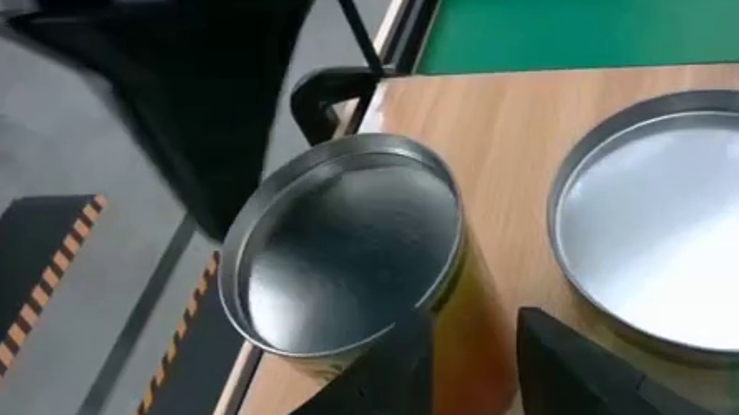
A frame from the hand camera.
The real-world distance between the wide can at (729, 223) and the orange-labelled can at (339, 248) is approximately 8.1 cm.
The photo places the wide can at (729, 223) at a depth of 9.5 cm.
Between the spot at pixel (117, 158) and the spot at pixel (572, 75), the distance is 209.5 cm.
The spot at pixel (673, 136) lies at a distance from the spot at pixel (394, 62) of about 26.9 cm.
